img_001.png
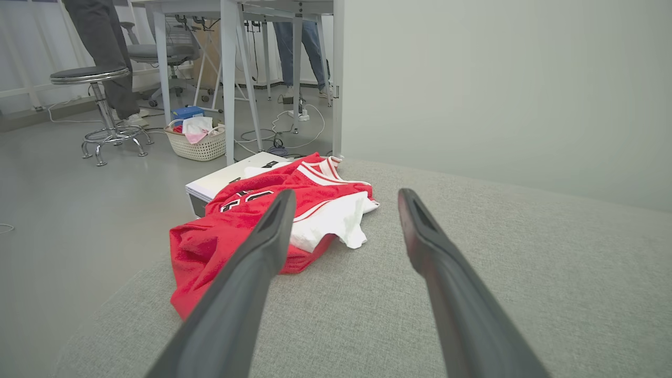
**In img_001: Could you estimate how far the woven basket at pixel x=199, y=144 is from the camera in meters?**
1.3 m

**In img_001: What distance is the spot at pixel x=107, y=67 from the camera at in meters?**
1.3 m

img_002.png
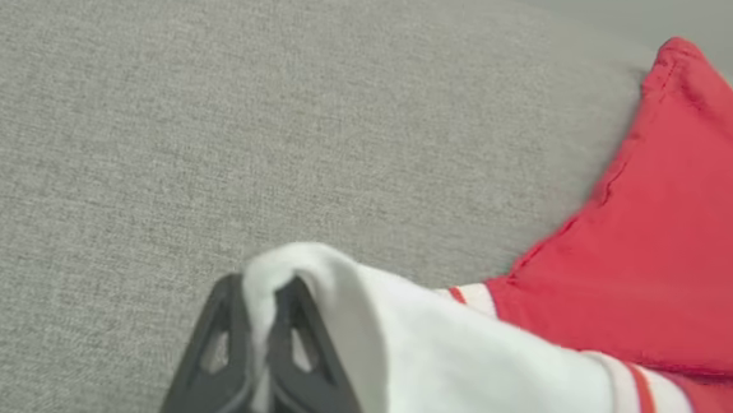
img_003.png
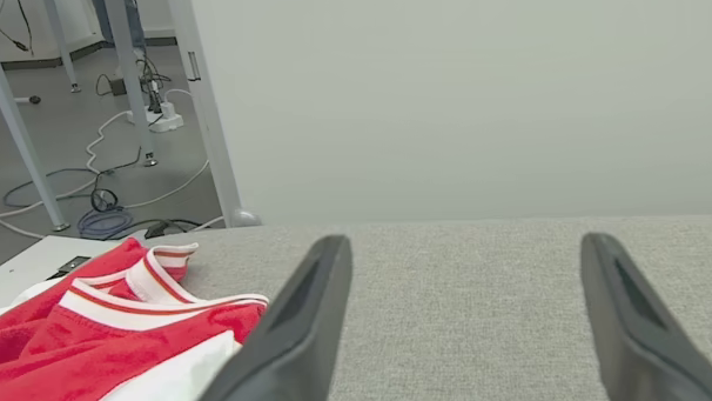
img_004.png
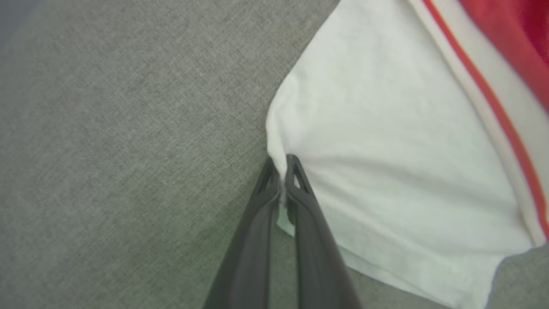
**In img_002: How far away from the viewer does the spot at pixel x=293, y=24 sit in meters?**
0.3 m

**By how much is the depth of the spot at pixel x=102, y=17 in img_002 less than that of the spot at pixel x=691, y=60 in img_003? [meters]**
0.3 m

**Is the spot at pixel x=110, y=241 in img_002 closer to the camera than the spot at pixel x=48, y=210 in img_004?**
no

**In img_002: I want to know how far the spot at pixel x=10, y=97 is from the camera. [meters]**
0.2 m

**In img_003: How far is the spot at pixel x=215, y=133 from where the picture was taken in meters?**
0.8 m

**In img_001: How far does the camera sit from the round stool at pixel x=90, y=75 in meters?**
1.2 m

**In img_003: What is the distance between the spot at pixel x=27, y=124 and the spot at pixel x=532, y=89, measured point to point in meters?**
2.1 m

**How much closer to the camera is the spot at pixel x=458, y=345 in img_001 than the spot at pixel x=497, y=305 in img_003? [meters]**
0.3 m

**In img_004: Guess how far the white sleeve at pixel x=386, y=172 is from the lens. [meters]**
0.1 m

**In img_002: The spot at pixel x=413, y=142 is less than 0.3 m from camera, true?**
yes

